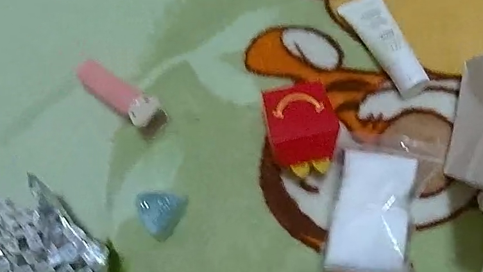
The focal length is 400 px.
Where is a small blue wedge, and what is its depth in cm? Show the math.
Location: (161, 213)
Edge pixels: (138, 216), (183, 216)
Apparent span = 183 - 138 = 45 px
True span ≈ 3.6 cm
Depth = focal length * true span / apparent span = 400 * 3.6 / 45 = 32.0 cm
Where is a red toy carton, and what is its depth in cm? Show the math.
Location: (301, 123)
Edge pixels: (292, 84), (311, 163)
Apparent span = sqrt((311 - 292)^2 + (163 - 84)^2) = 81 px
True span ≈ 6.2 cm
Depth = focal length * true span / apparent span = 400 * 6.2 / 81 = 30.6 cm
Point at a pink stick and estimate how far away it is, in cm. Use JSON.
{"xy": [121, 94], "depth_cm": 31.7}
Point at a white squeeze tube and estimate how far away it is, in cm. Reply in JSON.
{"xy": [384, 46], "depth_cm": 31.3}
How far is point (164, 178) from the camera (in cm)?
32.1
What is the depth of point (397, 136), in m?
0.32
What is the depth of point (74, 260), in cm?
28.2
